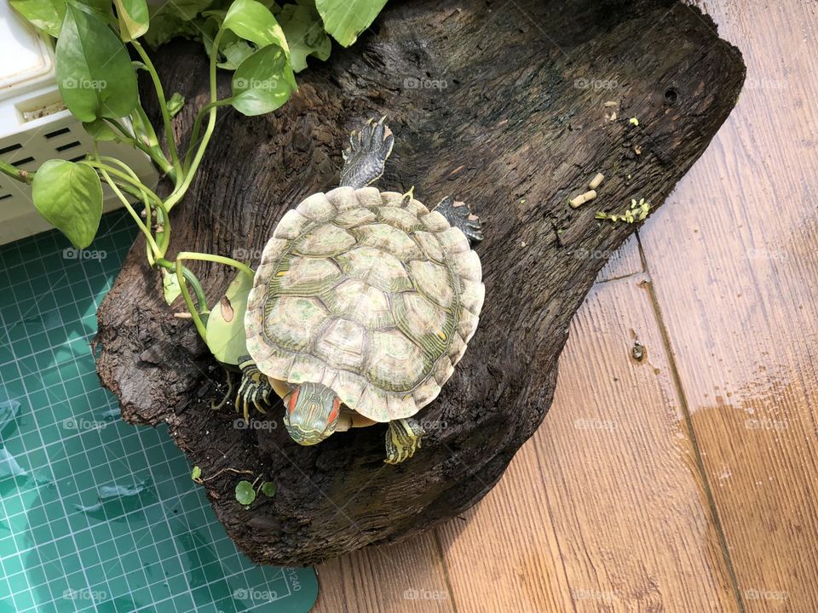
**Question:** I need the width of the small green sprout located at (x=629, y=213). Use cm. Answer in a sentence.
**Answer:** The small green sprout located at (x=629, y=213) is approximately 1.1 centimetres in width.

**Question:** Can you measure the small green sprout located at (x=629, y=213) to the green heart-shaped leaf located at (x=229, y=322)? Use cm. Answer in a sentence.
**Answer:** distance from the small green sprout located at (x=629, y=213) to the green heart-shaped leaf located at (x=229, y=322) is roughly 20.7 centimetres

**Question:** Quick question, how long is the small green sprout located at (x=629, y=213)? Use cm. Answer in a sentence.
**Answer:** Along its longest axis, the small green sprout located at (x=629, y=213) measures 2.7 centimetres.

